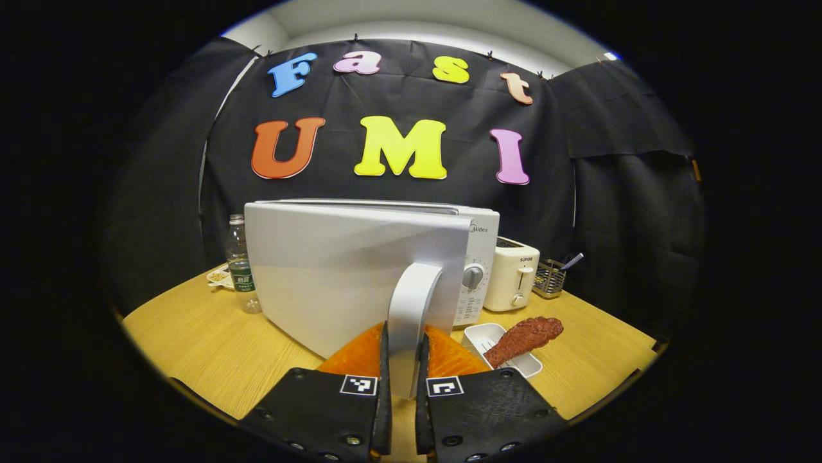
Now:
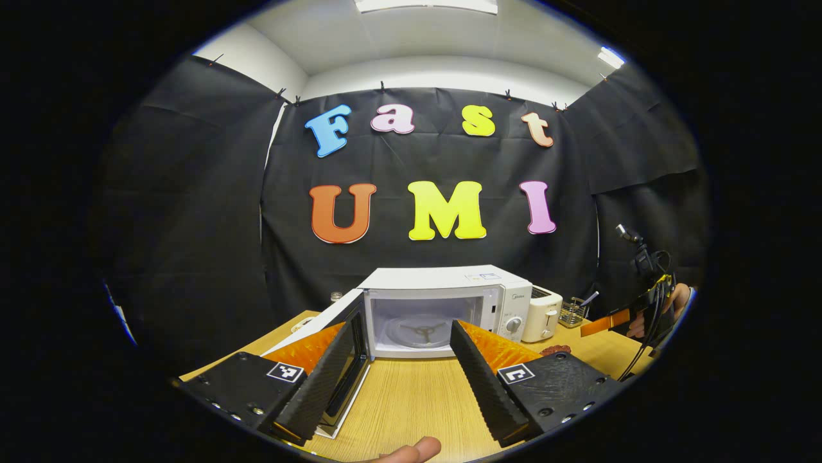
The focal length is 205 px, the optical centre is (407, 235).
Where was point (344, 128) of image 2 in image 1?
[305, 71]
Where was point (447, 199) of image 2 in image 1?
[403, 135]
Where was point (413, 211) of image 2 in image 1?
[362, 145]
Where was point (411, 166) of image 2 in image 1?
[369, 103]
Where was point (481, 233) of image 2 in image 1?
[441, 173]
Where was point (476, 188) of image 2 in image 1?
[439, 127]
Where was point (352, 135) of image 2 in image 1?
[311, 76]
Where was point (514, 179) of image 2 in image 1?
[485, 126]
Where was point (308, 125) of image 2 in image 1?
[271, 71]
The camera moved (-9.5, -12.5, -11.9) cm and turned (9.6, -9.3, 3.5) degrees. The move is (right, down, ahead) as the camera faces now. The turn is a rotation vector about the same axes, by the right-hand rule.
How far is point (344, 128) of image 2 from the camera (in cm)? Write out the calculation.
Same point in image 1: (305, 71)
Lens distortion: too large to triangulate
Estimated depth: about 87.8 cm
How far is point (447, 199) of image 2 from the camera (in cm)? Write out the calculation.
Same point in image 1: (403, 135)
Lens distortion: too large to triangulate
Estimated depth: about 88.4 cm
